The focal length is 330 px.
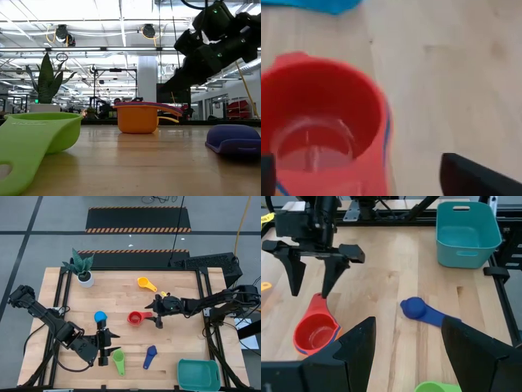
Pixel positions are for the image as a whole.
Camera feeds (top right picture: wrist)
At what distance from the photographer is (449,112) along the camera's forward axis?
0.253 meters

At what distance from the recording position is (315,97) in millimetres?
192

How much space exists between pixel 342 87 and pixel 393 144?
0.063 metres

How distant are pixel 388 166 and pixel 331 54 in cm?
11.4

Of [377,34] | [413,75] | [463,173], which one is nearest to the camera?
[463,173]

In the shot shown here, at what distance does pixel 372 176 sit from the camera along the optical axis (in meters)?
0.140

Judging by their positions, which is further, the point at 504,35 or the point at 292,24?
the point at 504,35

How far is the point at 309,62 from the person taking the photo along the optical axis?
180 mm

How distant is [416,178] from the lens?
0.210 metres

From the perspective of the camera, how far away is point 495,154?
23.4 cm

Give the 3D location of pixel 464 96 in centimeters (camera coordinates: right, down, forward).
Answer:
(5.4, -0.1, 26.7)

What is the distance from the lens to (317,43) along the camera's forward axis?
0.281 m

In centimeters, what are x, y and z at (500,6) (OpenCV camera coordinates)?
(10.8, -9.3, 36.2)

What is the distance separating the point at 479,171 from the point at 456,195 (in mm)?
11

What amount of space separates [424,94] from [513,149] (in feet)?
0.235

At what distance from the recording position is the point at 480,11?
0.350 metres

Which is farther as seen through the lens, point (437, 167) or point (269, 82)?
point (437, 167)
